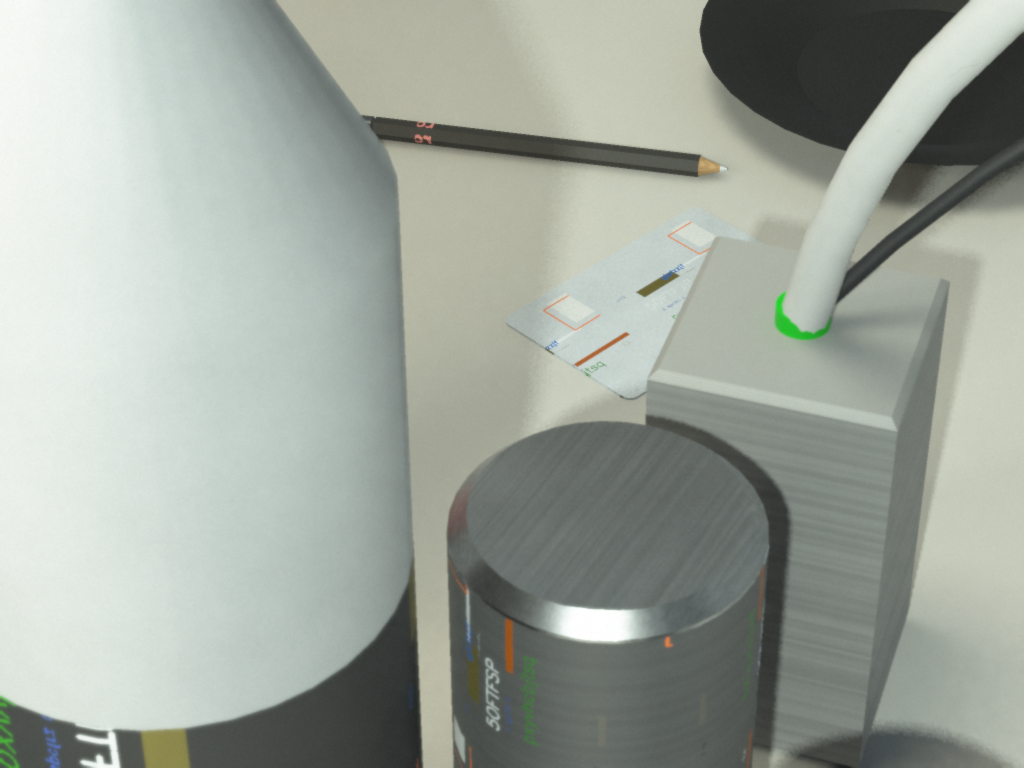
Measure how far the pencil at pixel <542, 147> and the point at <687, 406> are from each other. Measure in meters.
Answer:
0.274 m
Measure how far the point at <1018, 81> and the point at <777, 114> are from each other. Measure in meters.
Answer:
0.096 m
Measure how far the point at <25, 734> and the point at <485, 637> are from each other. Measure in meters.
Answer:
0.109 m
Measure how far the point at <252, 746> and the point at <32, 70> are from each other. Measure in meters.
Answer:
0.128 m
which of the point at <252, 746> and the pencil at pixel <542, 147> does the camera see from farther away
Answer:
the pencil at pixel <542, 147>
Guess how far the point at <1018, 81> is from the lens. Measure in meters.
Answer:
0.865 m
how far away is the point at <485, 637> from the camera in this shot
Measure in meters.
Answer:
0.512 m
